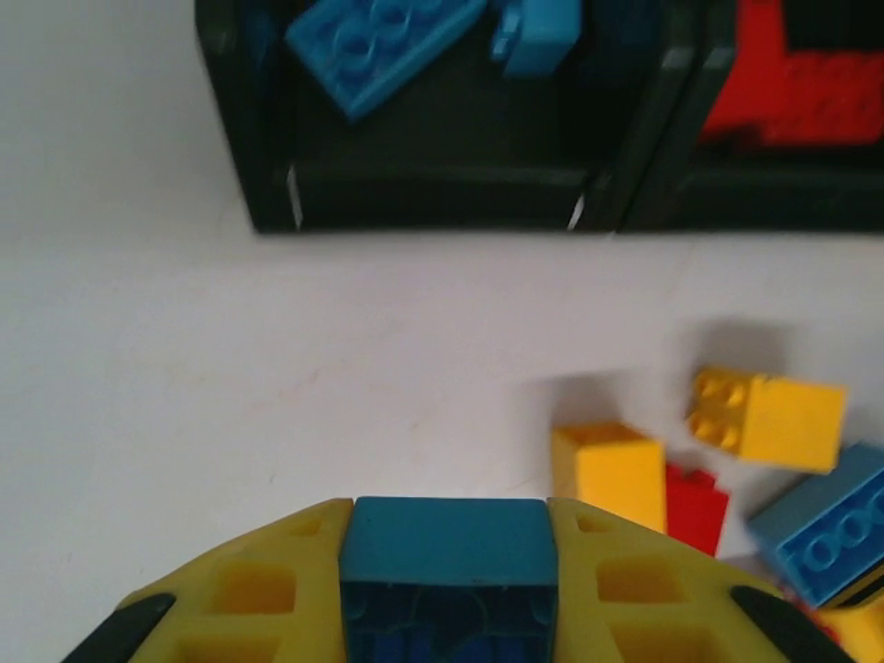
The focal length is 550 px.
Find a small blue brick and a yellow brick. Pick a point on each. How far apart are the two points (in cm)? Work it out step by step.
Small blue brick: at (539, 31), depth ~ 17.5 cm
Yellow brick: at (760, 417), depth ~ 19.5 cm
Difference across the image ~ 15.3 cm
Depth difference = 19.5 - 17.5 = 2.0 cm
Total distance = sqrt(difference across the image**2 + depth difference**2) = sqrt(15.3**2 + 2.0**2) = 15.4 cm
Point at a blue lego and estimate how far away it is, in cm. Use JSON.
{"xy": [821, 532], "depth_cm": 21.3}
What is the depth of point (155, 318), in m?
0.198
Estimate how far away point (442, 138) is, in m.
0.203
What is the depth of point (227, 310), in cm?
20.1
